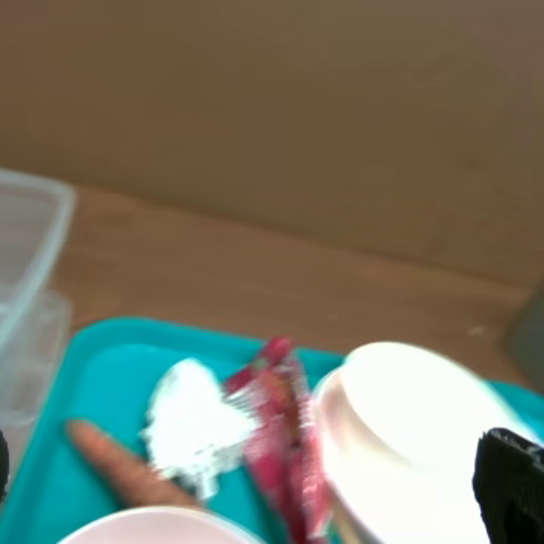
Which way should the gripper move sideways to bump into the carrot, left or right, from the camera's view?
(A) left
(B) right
A
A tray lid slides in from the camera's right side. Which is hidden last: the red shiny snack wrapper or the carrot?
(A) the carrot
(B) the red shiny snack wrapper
A
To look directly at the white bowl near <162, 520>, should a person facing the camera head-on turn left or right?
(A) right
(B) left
A
